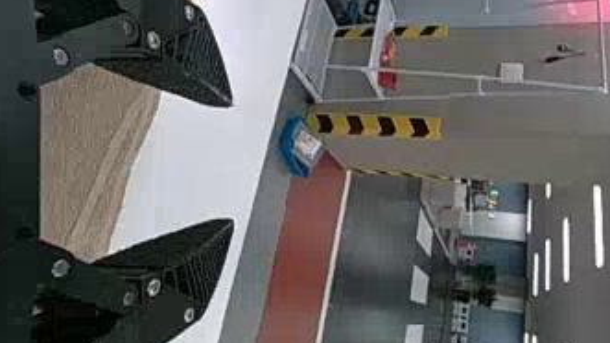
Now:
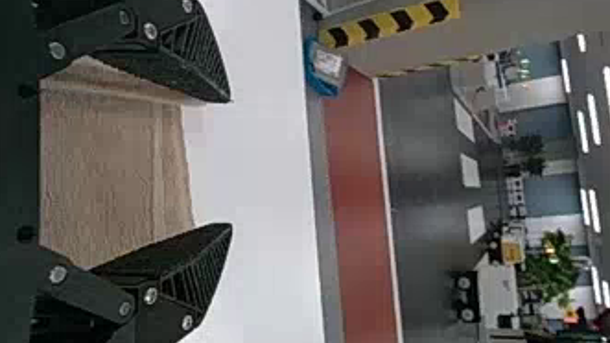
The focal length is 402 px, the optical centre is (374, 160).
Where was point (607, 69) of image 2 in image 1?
[566, 220]
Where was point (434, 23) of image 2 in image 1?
[414, 136]
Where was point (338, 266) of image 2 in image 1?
out of view
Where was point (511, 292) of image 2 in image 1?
out of view
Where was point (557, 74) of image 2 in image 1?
[522, 213]
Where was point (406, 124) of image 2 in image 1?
[367, 221]
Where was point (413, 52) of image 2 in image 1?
[390, 157]
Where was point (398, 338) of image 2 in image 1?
out of view
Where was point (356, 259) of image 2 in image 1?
out of view
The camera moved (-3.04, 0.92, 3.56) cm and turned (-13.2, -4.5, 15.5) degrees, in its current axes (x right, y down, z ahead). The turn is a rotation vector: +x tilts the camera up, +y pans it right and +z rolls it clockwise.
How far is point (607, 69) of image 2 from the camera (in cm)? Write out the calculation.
Match in image 1: (566, 220)
Lens distortion: small
Corrected for the turn = (566, 220) rotated by (13.2, 4.5, -15.5) degrees = (605, 68)
Disparity in x = 605 - 607 = -2 px, too small to triangulate
Depth ~ 774.3 cm
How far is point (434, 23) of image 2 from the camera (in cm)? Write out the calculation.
Match in image 1: (414, 136)
Lens distortion: small
Corrected for the turn = (414, 136) rotated by (13.2, 4.5, -15.5) degrees = (427, 25)
Disparity in x = 427 - 434 = -7 px, too small to triangulate
Depth ~ 209.7 cm
